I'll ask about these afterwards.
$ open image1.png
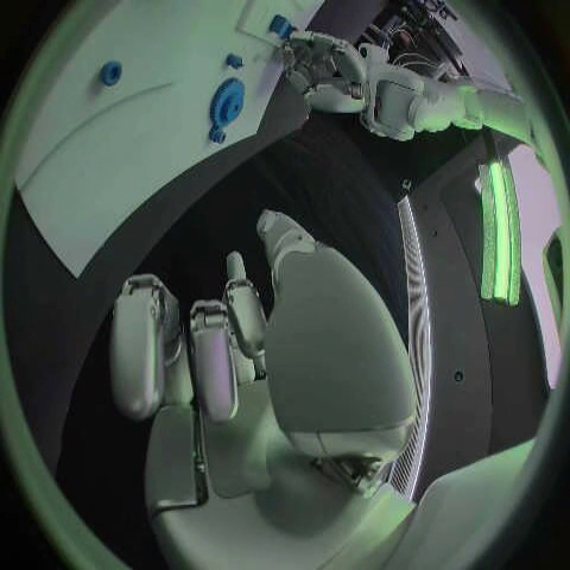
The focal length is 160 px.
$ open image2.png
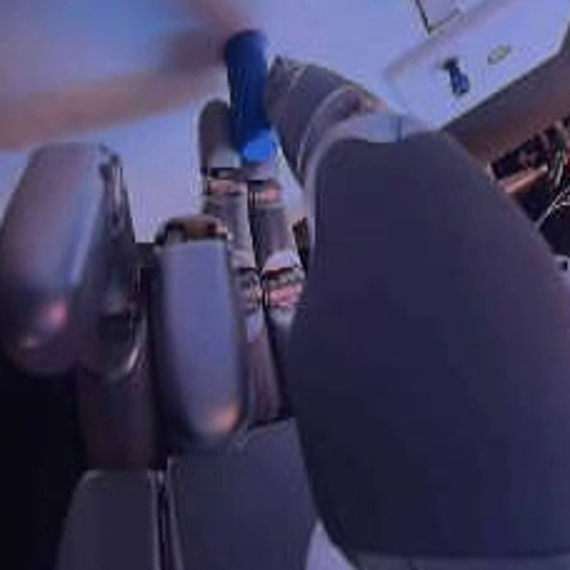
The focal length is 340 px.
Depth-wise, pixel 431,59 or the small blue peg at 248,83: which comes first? the small blue peg at 248,83
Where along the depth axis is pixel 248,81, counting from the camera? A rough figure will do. 114 millimetres
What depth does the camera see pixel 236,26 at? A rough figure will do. 119 millimetres
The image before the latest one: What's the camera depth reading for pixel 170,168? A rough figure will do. 155 millimetres
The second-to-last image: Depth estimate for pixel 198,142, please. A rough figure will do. 174 millimetres
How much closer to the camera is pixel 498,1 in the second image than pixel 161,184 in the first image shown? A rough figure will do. 22 millimetres
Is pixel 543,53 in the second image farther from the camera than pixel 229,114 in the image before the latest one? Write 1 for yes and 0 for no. 1
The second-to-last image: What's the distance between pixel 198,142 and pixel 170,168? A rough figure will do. 52 millimetres
